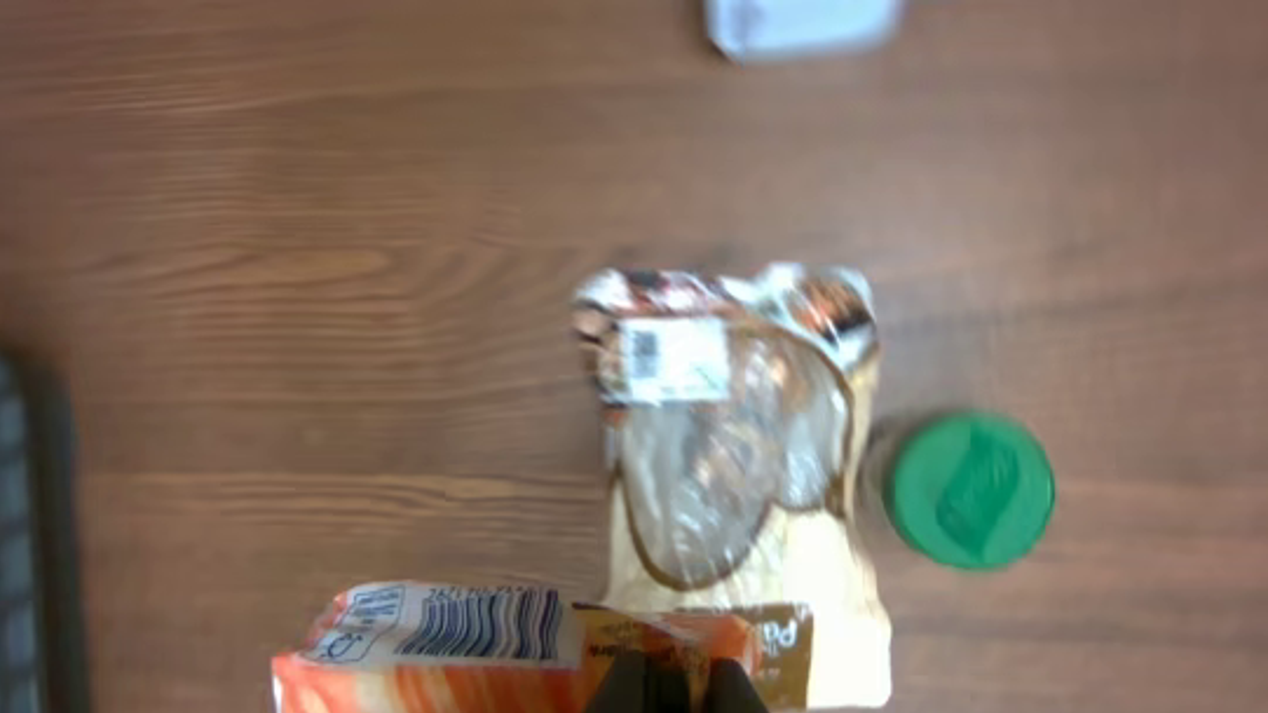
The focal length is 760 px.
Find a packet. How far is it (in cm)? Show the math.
Pixel: (730, 360)
Endpoints: (610, 493), (854, 483)
Apparent span = √((854 − 610)² + (493 − 483)²) = 244 px
Real span ≈ 12.9 cm
Distance = focal length × real span ÷ apparent span = 760 × 12.9 ÷ 244 = 40.2 cm
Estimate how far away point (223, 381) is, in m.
0.421
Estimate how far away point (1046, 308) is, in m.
0.394
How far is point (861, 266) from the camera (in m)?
0.400
